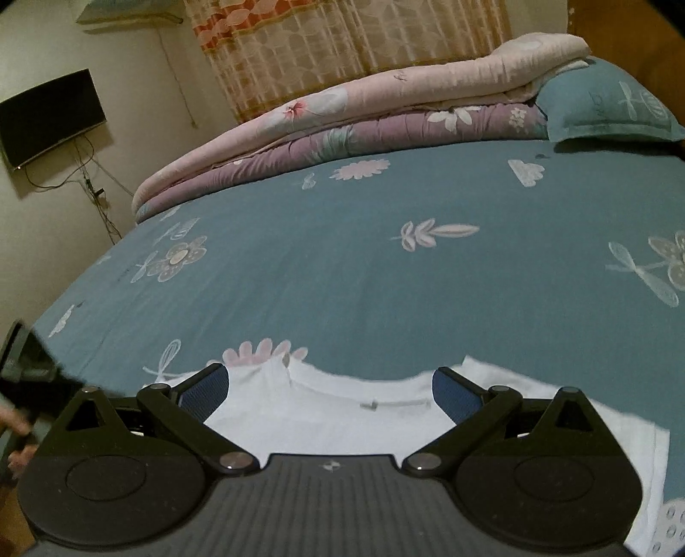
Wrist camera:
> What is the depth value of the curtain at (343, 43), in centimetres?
I'd estimate 177.7 centimetres.
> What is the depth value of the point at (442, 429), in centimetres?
About 21.5 centimetres from the camera.
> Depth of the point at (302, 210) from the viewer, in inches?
25.3 inches or so.
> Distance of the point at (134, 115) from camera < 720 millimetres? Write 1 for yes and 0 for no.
0
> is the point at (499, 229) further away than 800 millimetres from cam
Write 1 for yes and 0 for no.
0
